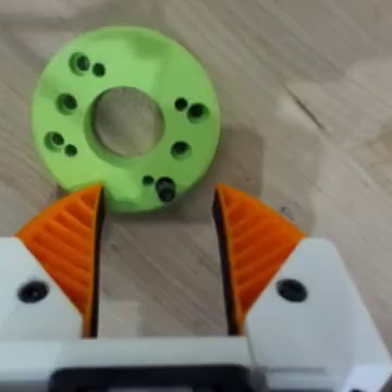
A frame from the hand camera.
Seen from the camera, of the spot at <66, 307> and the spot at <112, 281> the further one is the spot at <112, 281>.
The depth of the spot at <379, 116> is 8.3 in.
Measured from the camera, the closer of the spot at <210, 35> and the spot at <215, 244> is the spot at <210, 35>.
